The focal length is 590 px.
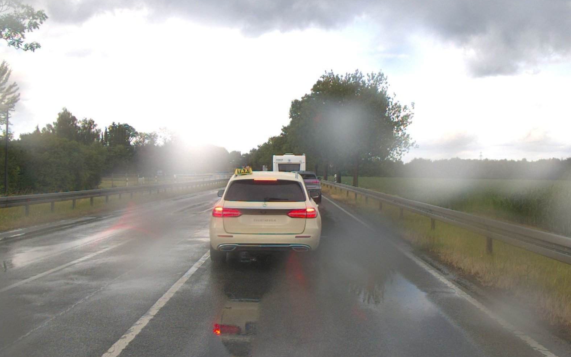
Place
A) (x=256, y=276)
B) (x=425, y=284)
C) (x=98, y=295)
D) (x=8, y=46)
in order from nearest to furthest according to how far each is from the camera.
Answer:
(x=98, y=295) → (x=425, y=284) → (x=256, y=276) → (x=8, y=46)

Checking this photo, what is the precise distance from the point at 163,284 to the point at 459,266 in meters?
4.54

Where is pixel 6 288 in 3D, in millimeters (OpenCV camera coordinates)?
(-3561, 1334, 7674)

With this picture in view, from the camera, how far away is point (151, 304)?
684 cm

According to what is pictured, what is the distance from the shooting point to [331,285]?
8527 millimetres

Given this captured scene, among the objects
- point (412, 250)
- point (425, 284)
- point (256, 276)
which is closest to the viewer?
point (425, 284)

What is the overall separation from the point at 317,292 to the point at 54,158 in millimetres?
47293

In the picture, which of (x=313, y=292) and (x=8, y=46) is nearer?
(x=313, y=292)

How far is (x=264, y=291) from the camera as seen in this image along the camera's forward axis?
28.8 ft

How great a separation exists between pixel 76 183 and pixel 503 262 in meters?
50.6

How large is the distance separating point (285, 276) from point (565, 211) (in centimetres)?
1827

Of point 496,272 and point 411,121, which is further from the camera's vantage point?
point 411,121

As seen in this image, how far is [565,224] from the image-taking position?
922 inches

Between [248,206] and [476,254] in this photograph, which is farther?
[476,254]

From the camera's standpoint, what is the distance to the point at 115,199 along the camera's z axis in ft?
97.8

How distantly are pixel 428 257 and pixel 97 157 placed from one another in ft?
170

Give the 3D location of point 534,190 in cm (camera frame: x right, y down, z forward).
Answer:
(1256, 60, 2901)

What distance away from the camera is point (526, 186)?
93.7 feet

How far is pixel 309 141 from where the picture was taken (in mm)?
74075

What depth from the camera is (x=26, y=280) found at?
8441 mm

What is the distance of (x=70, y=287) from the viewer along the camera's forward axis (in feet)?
25.9

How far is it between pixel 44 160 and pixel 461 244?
45036 millimetres

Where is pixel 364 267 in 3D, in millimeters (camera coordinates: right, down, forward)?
(1246, 1322, 9160)
